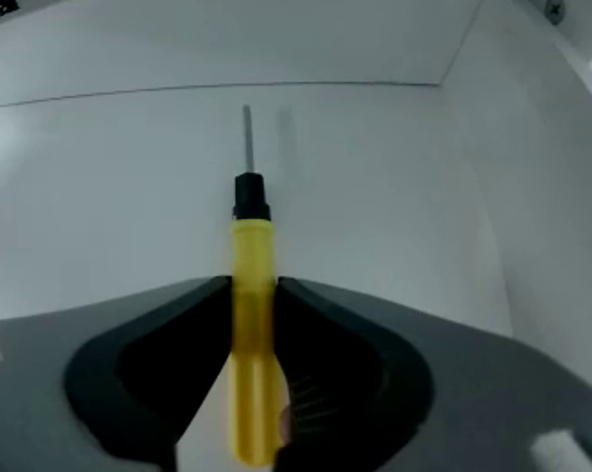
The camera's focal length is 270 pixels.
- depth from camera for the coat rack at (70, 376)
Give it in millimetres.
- no coat rack in view
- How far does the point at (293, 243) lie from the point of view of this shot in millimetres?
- 135 mm
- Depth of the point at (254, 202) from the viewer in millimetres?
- 119 mm
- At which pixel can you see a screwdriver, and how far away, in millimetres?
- (254, 312), 113 mm
